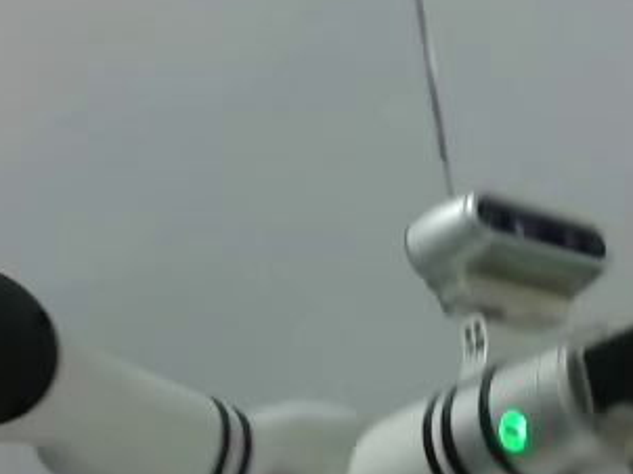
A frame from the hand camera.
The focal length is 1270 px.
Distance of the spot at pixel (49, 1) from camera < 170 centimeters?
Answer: yes
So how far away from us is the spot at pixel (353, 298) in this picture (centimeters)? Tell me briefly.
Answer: Seen from the camera, the spot at pixel (353, 298) lies at a depth of 83 centimeters.
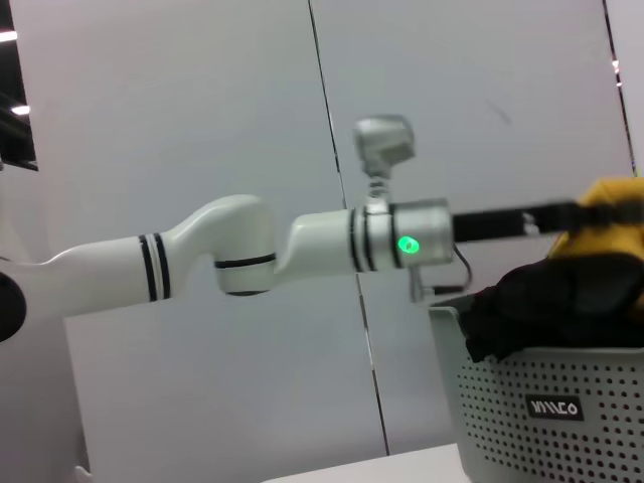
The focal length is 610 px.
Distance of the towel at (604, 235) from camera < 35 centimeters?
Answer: no
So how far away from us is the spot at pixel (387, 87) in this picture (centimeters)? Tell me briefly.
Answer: Seen from the camera, the spot at pixel (387, 87) lies at a depth of 84 centimeters.
